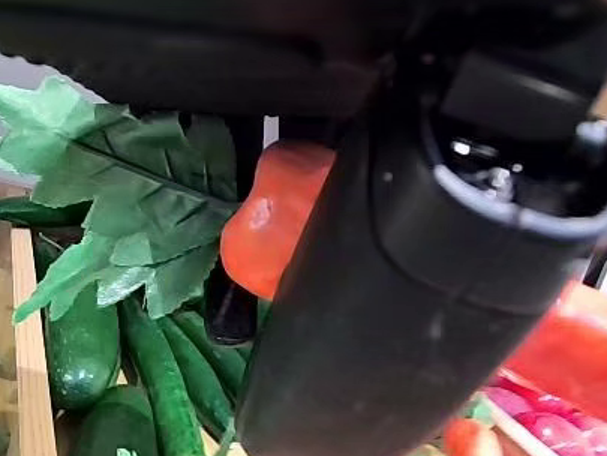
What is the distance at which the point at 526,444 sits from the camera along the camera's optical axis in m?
0.406

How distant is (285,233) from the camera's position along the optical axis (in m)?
0.083

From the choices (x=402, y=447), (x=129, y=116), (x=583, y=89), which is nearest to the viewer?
(x=583, y=89)

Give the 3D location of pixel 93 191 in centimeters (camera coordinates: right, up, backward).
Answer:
(-5.3, 0.9, -11.3)

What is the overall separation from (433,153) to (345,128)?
3.0 centimetres

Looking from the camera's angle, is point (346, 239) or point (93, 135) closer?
point (346, 239)

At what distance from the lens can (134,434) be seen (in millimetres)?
256

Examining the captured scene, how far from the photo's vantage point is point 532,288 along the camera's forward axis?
5.8 cm

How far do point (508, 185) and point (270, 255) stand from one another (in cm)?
4.3

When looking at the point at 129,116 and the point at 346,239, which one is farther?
the point at 129,116

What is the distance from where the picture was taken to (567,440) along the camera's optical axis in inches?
17.11

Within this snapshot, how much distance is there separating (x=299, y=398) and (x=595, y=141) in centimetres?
5.4

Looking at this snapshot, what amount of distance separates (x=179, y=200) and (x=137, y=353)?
25.9 centimetres

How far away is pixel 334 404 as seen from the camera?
0.070 metres

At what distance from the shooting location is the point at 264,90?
0.232ft

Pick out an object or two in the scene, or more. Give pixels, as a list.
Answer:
- soft leaves [117,189]

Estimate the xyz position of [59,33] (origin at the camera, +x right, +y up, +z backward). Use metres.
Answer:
(-0.032, 0.025, -0.057)

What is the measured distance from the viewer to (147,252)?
11.7cm
